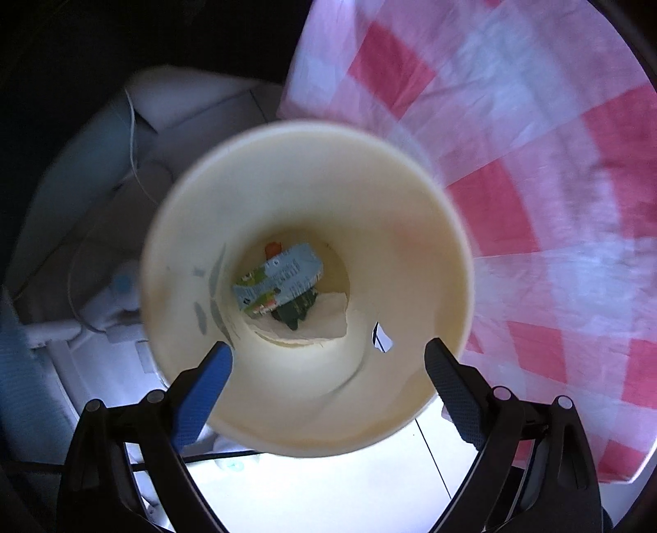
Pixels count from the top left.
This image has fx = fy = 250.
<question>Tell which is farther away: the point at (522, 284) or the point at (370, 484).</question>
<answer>point at (370, 484)</answer>
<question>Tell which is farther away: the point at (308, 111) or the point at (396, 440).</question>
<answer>point at (396, 440)</answer>
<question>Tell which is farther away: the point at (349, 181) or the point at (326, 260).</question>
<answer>point at (326, 260)</answer>
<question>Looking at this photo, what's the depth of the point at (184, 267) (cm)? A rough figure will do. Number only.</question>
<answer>16</answer>
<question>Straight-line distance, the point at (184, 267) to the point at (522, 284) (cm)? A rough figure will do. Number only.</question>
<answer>23</answer>
